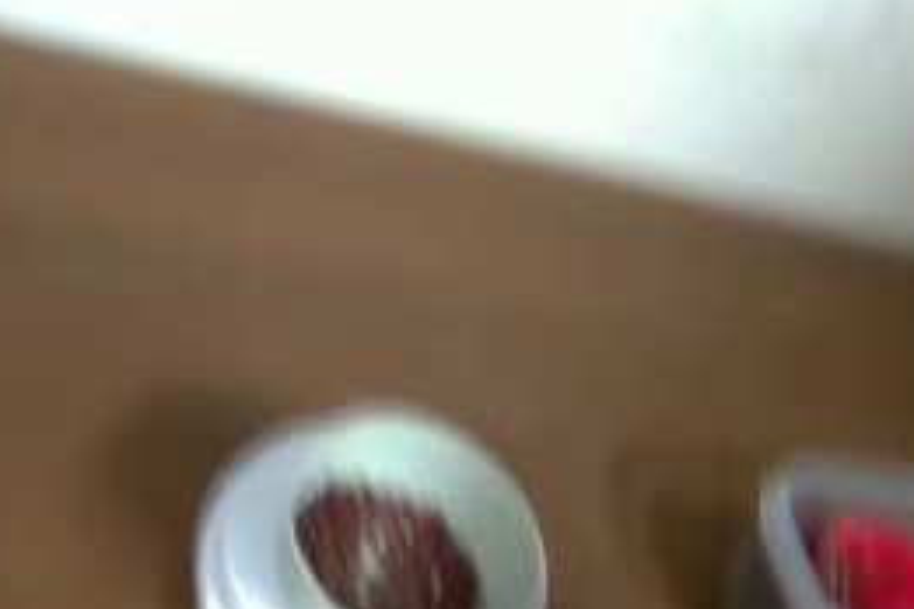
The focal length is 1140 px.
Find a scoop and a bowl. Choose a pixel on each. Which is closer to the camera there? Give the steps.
Scoop: pixel (901, 589), depth ≈ 62.3 cm
Bowl: pixel (386, 449), depth ≈ 53.0 cm
Depths: 53.0 < 62.3
Answer: bowl
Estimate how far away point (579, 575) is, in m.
0.618
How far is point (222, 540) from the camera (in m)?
0.519
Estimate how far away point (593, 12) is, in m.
0.737
